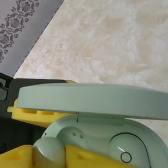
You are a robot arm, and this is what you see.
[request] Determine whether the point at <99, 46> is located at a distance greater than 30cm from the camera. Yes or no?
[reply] yes
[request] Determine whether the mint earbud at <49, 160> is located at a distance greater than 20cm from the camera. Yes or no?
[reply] no
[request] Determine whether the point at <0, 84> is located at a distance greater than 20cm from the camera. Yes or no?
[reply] no
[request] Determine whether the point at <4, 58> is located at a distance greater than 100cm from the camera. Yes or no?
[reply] no
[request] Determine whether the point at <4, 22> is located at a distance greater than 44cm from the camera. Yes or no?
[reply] yes
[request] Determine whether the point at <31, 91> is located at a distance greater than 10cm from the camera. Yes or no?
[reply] no
